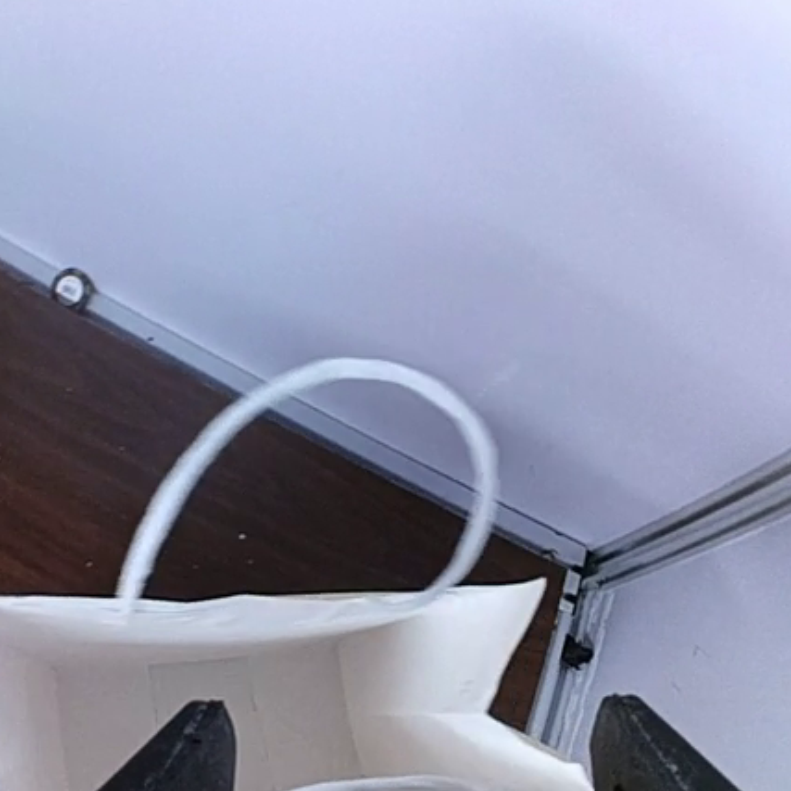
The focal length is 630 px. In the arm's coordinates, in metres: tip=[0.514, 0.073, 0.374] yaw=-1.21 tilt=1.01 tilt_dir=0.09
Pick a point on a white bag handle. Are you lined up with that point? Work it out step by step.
White bag handle: at (371, 373)
Where the gripper would land if lowered straight down: (215, 734)
Gap right in the picture: about 0.078 m
Gap up in the picture: about 0.249 m
Picture right, in the arm's axes = (cos(yaw), sin(yaw)) = (cos(-1.21), sin(-1.21)) = (0.353, -0.936)
Picture up, in the arm's axes = (-sin(yaw), cos(yaw)) = (0.936, 0.353)
Move = gap right * picture right + gap up * picture up = 0.078 * (0.353, -0.936) + 0.249 * (0.936, 0.353) = (0.261, 0.015) m
Target = tip + move = (0.514, 0.073) + (0.261, 0.015) = (0.775, 0.088) m
Distance to move = sqrt(0.261^2 + 0.015^2) = 0.261 m
Lined up (within 0.02 m)? 0.261 >= 0.02, so no
